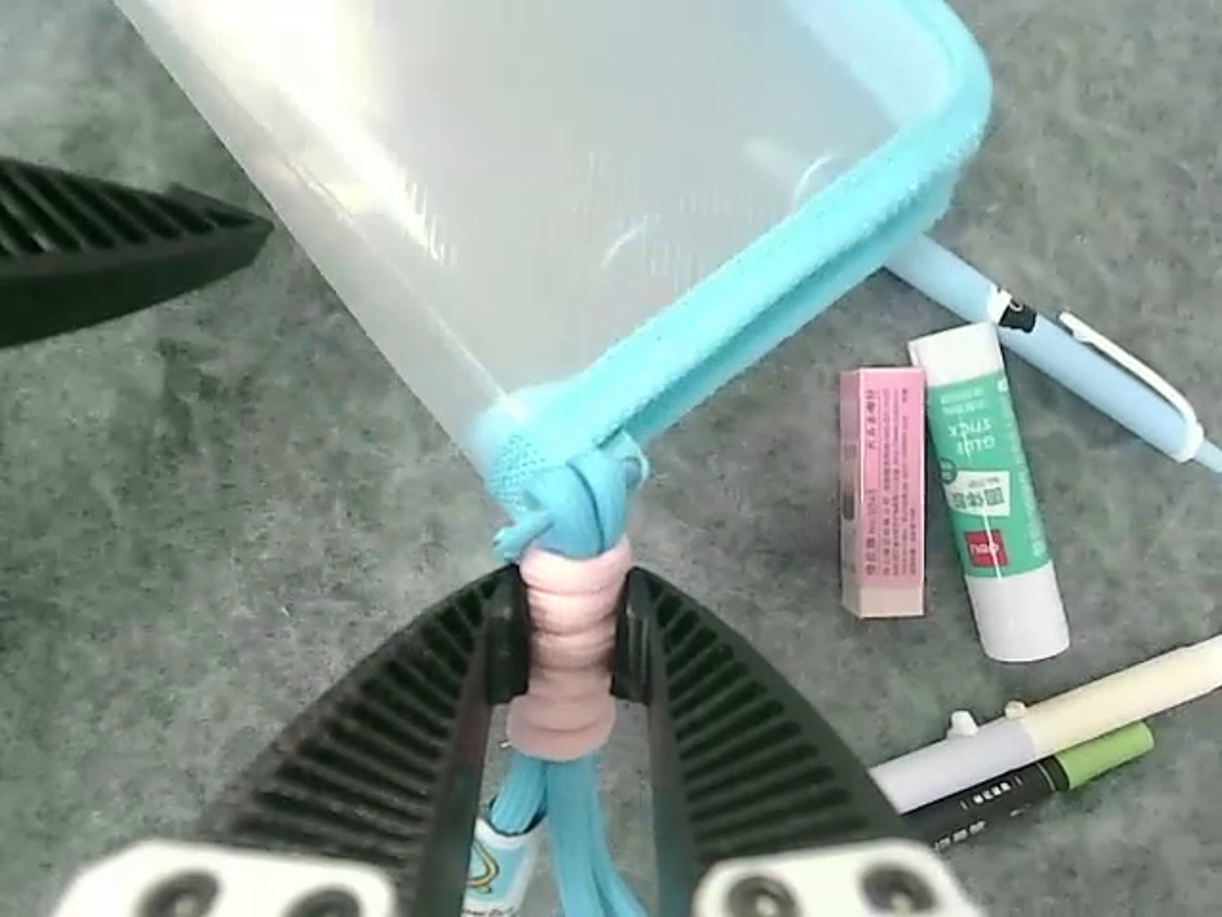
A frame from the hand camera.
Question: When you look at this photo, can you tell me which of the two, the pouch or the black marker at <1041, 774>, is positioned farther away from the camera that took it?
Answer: the black marker

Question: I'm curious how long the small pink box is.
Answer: 59 mm

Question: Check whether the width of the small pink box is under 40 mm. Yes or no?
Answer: yes

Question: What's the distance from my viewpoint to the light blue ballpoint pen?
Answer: 213 mm

